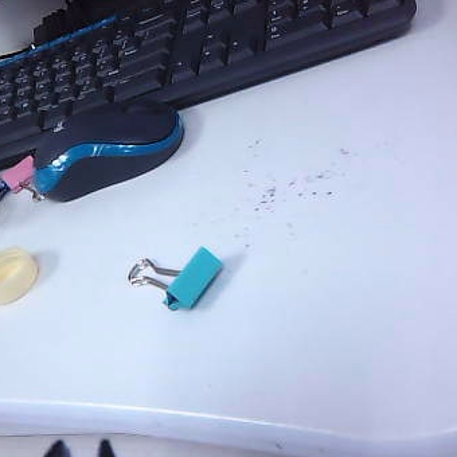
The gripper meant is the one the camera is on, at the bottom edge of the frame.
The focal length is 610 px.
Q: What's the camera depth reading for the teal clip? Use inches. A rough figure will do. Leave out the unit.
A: 10
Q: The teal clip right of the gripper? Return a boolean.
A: True
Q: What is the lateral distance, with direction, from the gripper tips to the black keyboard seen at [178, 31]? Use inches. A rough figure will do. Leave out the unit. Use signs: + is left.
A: -1
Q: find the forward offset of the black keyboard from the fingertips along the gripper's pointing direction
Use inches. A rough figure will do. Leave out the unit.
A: 14
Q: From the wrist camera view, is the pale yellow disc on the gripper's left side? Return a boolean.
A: True
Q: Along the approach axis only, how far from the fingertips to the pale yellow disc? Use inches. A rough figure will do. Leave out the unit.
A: 7
